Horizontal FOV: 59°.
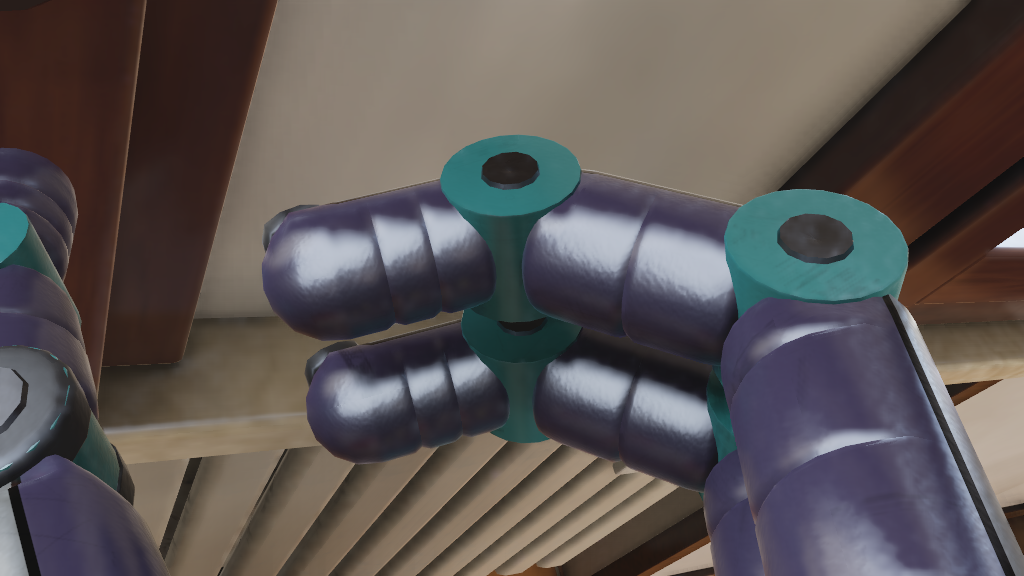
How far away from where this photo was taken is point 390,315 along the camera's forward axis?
0.085 m

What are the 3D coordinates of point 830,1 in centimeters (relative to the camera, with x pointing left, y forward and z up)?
(-10.5, 29.9, 9.4)

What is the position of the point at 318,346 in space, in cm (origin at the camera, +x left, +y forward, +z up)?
(8.2, 38.2, -2.5)

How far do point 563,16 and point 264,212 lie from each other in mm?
124

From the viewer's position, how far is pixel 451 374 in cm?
9.6

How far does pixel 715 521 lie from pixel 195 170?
0.209 m

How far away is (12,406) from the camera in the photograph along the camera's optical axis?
0.255ft

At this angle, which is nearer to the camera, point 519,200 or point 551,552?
point 519,200

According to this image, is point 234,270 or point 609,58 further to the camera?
point 234,270

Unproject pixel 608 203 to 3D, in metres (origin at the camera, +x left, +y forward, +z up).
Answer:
(-0.009, 0.081, 0.008)

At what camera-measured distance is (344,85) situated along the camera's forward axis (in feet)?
0.896

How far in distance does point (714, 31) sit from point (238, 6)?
157 mm

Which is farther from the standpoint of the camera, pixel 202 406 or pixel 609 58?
pixel 202 406

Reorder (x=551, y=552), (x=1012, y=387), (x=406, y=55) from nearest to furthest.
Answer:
(x=406, y=55) → (x=1012, y=387) → (x=551, y=552)

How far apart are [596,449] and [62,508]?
0.166 feet

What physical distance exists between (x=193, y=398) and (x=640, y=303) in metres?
0.303

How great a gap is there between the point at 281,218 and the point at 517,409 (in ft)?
0.107

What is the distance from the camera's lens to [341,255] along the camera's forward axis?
0.267 ft

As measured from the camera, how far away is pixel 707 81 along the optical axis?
319 millimetres

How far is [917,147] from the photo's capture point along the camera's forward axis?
35.4 centimetres

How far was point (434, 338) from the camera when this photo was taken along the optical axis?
0.323 feet

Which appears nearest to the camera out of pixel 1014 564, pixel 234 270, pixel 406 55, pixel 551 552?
pixel 1014 564

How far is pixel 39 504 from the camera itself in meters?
0.071
